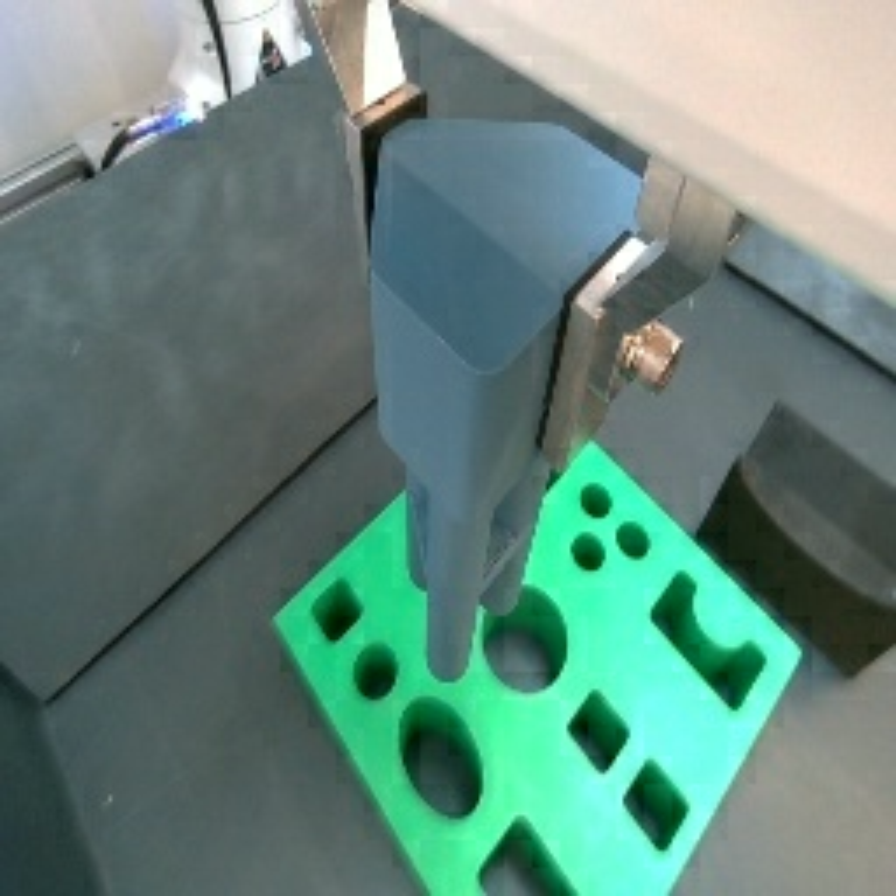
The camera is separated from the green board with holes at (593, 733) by 0.335 m.
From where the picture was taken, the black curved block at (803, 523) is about 0.410 m away.
